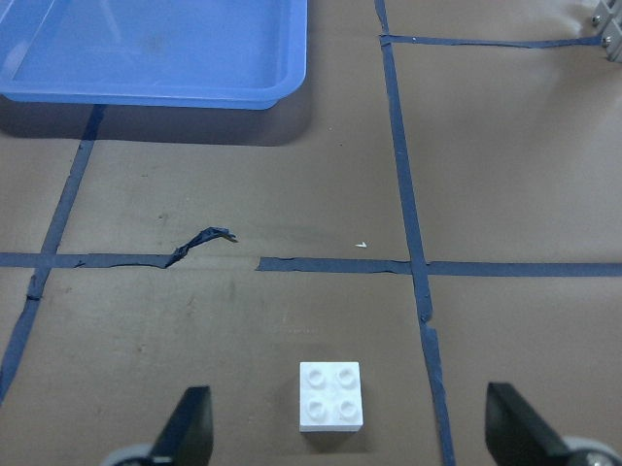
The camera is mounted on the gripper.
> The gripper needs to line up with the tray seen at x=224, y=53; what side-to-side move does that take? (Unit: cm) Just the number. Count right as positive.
-9.3
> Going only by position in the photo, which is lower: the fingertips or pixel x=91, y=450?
pixel x=91, y=450
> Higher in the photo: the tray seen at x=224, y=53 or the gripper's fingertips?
the tray seen at x=224, y=53
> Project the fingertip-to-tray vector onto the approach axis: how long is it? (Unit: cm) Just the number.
26.1
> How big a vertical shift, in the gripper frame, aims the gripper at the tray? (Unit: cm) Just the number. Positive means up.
+19.6
